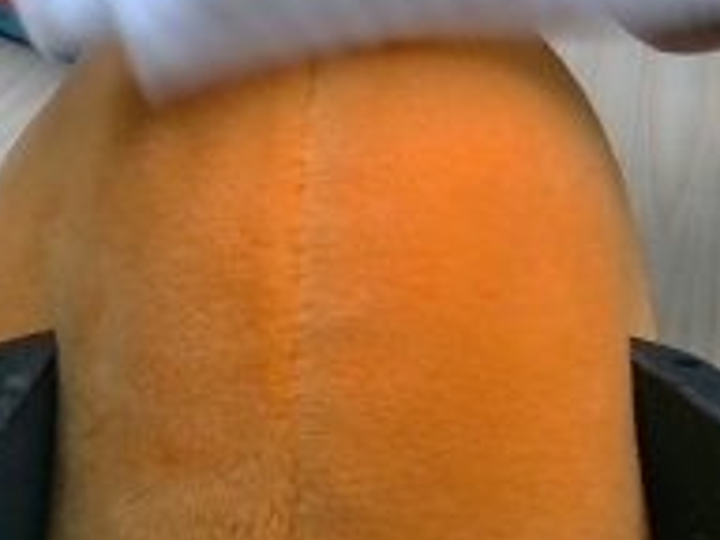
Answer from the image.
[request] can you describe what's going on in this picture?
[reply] a fuzzy orange item with a seam down its middle fills most of the view, with a dark gripper jaw on either side. something whitish and blurry crosses the top, and a pale wood-look surface shows behind.
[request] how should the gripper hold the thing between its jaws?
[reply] gently, with a light squeeze
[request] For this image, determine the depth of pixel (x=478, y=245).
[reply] 7.9 centimetres.
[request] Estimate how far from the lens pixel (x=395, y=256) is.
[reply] 7.6 centimetres.
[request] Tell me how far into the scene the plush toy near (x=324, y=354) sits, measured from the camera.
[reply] 7.2 centimetres.
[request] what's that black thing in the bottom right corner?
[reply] it's one of the gripper's jaws.
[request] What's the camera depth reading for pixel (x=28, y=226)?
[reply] 9.4 centimetres.
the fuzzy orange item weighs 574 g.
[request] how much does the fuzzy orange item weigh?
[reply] it weighs 574 g.
